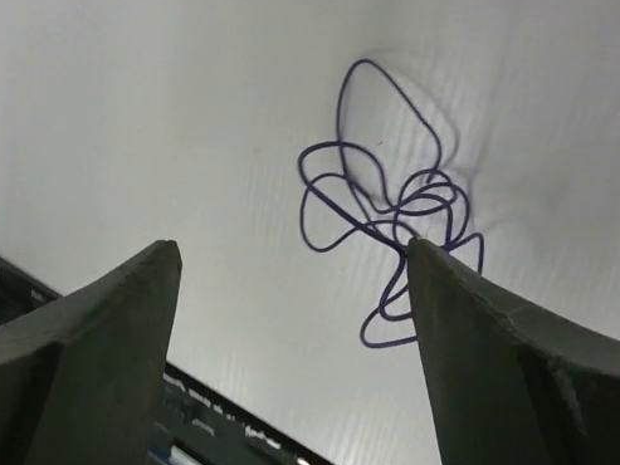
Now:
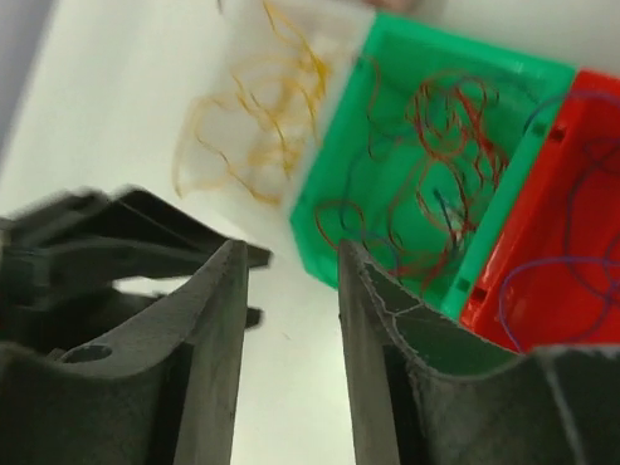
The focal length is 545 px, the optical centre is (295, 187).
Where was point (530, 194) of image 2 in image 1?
out of view
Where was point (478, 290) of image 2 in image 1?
out of view
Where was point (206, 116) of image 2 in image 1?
out of view
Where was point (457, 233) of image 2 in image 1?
out of view
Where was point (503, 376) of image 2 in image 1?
on the gripper
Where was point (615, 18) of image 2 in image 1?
out of view
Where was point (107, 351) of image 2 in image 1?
on the gripper
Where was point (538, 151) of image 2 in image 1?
out of view
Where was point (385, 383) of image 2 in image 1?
on the gripper
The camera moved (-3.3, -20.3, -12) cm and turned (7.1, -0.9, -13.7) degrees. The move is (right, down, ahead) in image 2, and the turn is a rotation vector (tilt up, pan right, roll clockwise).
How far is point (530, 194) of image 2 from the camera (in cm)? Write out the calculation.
Same point in image 1: out of view, so can't triangulate
Estimated depth ~ 27.2 cm
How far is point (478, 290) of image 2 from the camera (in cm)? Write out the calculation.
Same point in image 1: out of view, so can't triangulate
Estimated depth ~ 28.1 cm
